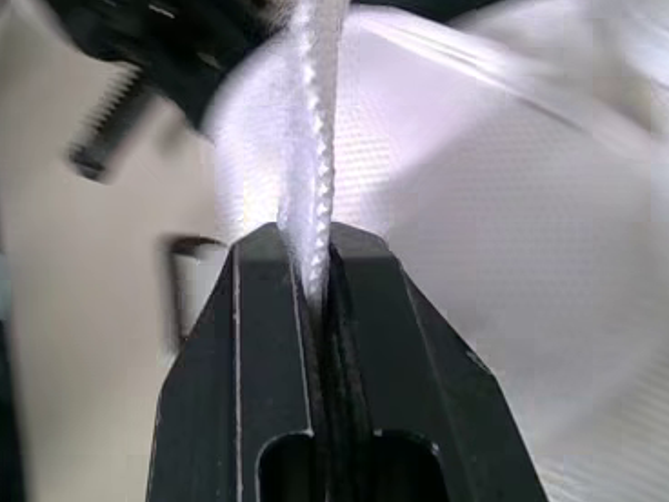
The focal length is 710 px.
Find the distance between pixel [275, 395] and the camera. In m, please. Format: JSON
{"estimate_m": 0.065}

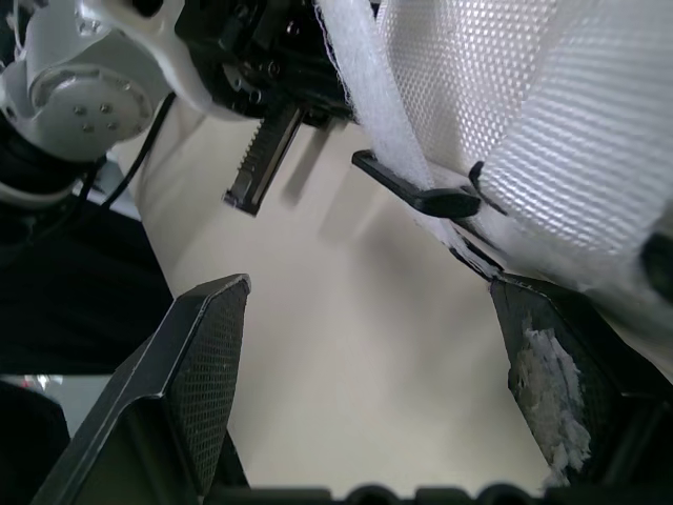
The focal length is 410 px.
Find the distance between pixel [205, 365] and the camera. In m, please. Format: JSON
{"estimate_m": 0.071}

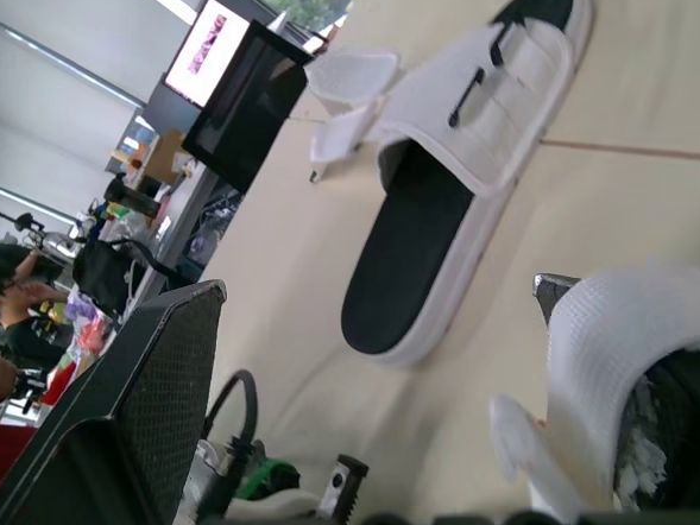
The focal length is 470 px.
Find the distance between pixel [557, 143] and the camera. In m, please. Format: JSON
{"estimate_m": 0.260}

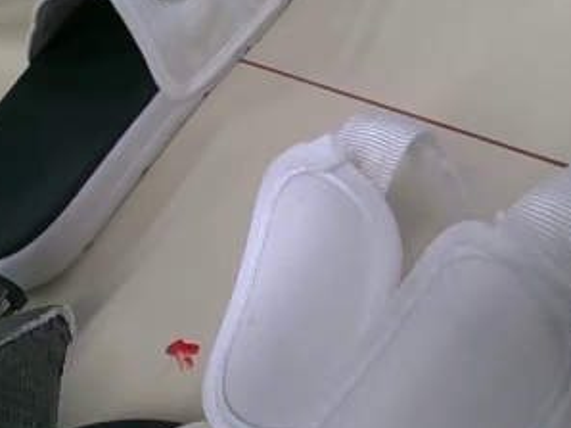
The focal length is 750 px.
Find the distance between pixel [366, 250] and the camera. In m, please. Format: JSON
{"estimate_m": 0.208}

